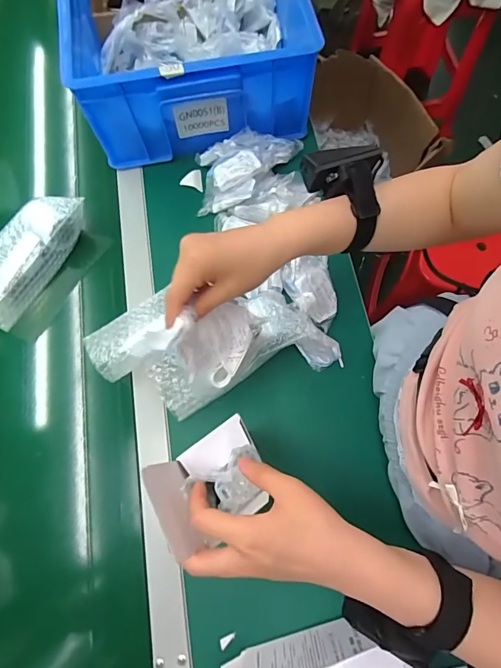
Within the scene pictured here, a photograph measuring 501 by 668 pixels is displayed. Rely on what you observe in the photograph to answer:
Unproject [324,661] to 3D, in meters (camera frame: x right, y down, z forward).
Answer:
(0.073, 0.319, 0.397)

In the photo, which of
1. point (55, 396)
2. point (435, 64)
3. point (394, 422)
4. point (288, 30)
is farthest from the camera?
point (435, 64)

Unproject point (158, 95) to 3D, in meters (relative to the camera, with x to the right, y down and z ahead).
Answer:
(-0.124, -0.324, 0.538)

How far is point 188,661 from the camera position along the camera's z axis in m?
0.453

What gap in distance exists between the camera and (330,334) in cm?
56.1

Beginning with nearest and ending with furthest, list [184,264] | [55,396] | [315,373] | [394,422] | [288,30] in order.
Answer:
[184,264], [394,422], [315,373], [288,30], [55,396]

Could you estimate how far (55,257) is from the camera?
594 millimetres

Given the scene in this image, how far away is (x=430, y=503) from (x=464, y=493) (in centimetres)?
8.6

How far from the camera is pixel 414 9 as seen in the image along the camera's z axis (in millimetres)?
1147

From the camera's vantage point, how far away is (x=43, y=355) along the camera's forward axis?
0.972 meters

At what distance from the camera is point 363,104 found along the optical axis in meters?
1.336

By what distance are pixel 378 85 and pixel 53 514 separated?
60.53 inches

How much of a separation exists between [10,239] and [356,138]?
123.1 centimetres

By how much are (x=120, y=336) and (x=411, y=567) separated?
1.240ft

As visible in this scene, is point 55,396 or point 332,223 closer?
point 332,223

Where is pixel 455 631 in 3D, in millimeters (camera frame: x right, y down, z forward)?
(140, 202, 274)

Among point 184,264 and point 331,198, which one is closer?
point 184,264

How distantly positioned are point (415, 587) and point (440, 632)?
1.45 inches

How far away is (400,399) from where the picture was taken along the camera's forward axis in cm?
41.5

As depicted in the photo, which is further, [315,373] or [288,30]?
[288,30]

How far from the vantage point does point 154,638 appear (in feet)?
1.520

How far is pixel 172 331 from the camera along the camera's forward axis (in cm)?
32.6

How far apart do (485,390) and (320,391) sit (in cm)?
30.5
